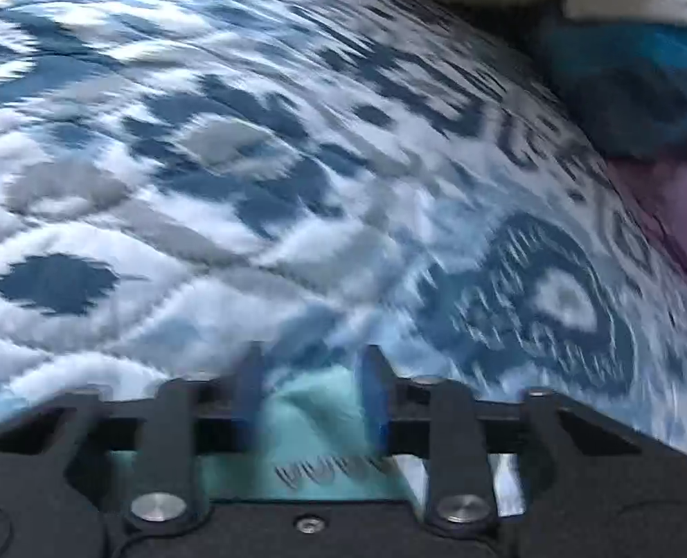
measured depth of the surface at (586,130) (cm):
58.1
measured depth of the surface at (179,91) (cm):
21.5
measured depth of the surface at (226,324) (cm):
16.1
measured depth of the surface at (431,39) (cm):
47.2
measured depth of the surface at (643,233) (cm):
49.2
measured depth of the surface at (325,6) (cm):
38.5
